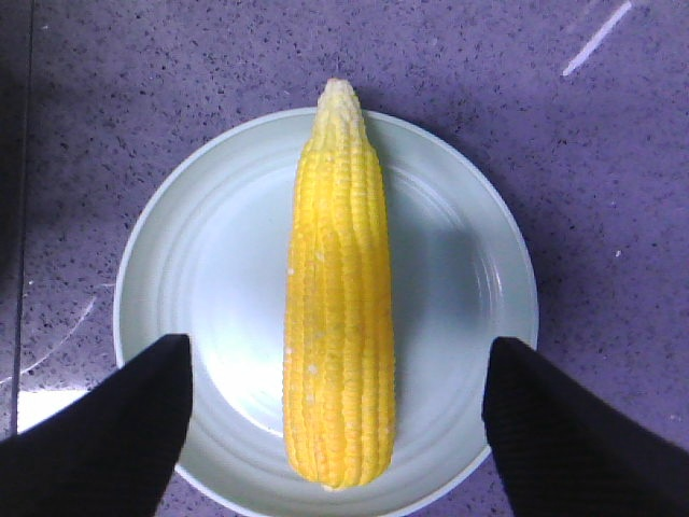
**Set the gripper width for the bright cob: how wide is it?**
4.5 centimeters or so.

**How do the bright cob and the pale green plate compare, which is closer to the camera?**
The bright cob is closer.

**length the bright cob please**
About 17.9 centimeters.

